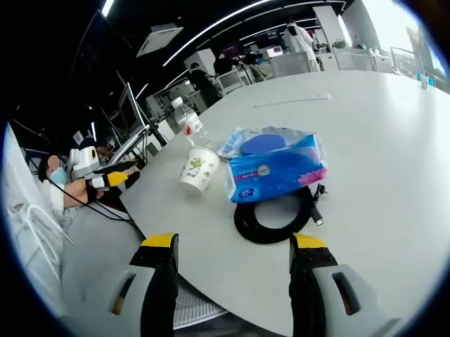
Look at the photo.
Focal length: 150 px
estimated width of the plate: No plate visible.
paper cup pixel: (197, 170)
can see the tissue pack: Yes.
